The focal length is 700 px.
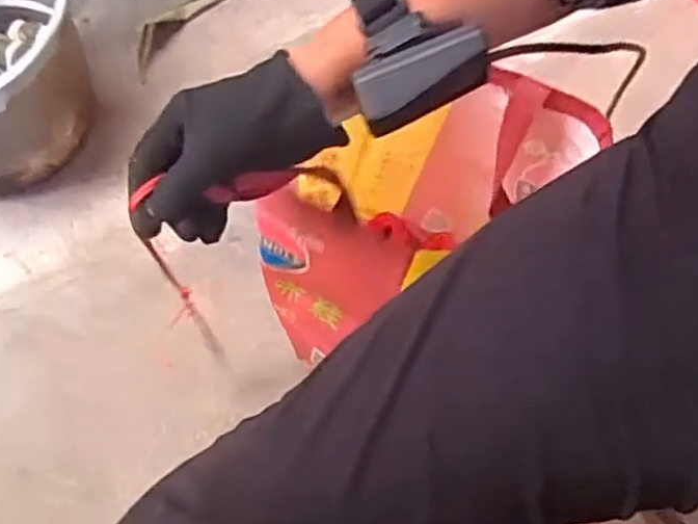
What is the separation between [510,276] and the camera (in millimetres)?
362

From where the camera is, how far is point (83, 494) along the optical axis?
0.714 metres

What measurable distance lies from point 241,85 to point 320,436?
0.720ft

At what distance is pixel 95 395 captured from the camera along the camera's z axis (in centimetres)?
76.7

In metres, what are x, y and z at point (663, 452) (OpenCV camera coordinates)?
(0.146, 0.091, 0.345)

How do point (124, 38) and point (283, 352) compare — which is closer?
point (283, 352)

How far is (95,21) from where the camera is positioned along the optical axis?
1051mm

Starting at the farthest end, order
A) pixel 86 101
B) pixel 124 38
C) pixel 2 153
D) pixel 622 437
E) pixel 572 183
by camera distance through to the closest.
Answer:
pixel 124 38 > pixel 86 101 > pixel 2 153 > pixel 572 183 > pixel 622 437

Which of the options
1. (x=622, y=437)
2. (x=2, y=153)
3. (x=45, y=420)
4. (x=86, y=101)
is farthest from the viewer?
(x=86, y=101)

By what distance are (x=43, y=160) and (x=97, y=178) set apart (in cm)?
7.6

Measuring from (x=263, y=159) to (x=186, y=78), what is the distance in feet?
2.116

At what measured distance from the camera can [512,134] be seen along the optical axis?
0.642 metres

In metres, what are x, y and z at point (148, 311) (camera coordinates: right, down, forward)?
(-0.243, 0.059, 0.820)

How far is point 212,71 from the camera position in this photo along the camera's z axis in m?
1.031

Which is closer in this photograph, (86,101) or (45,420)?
(45,420)

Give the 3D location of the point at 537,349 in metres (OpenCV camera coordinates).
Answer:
(0.086, 0.042, 0.339)

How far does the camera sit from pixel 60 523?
2.298 ft

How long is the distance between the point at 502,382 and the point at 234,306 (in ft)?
1.626

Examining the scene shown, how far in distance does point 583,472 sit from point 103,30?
95.5 cm

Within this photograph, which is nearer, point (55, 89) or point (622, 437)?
point (622, 437)

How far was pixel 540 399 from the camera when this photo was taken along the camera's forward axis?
0.337 m

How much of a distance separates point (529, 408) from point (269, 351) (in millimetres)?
493

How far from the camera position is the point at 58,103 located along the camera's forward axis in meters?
0.858
